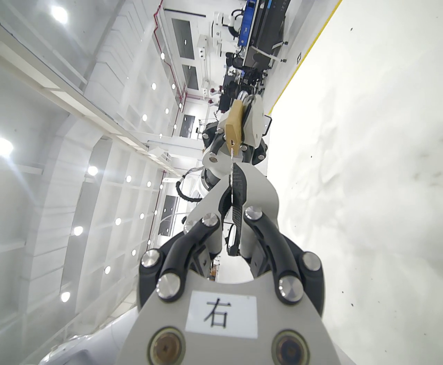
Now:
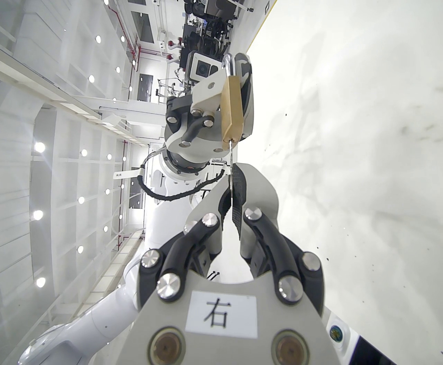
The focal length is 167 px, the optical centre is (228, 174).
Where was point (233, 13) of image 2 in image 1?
[267, 64]
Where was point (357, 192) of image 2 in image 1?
[378, 231]
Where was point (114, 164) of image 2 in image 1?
[151, 191]
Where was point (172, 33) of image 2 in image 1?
[214, 81]
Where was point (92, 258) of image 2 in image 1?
[117, 280]
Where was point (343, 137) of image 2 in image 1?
[362, 176]
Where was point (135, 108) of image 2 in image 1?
[177, 142]
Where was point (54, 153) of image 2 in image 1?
[103, 177]
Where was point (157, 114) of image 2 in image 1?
[195, 148]
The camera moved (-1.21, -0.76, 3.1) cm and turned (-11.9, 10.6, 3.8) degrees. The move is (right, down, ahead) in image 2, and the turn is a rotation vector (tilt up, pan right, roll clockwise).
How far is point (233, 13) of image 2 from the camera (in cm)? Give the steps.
In image 1: (267, 64)
Lens distortion: too large to triangulate
Depth by eye: about 328.0 cm
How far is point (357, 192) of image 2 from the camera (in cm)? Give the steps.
In image 1: (378, 231)
Lens distortion: too large to triangulate
Depth by eye: about 19.0 cm
